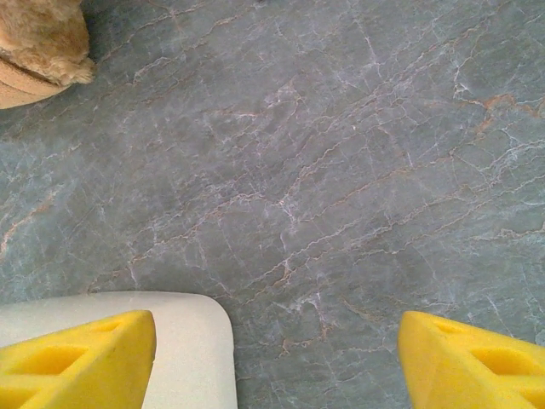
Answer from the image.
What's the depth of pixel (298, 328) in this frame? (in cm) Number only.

23.7

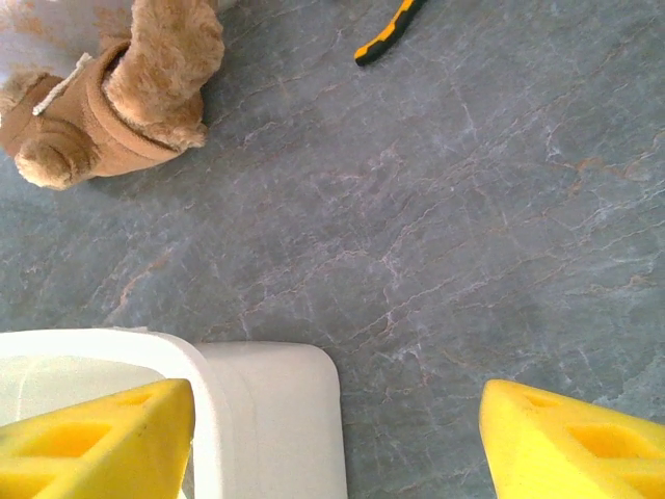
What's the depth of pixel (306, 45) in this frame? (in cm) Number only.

37.7

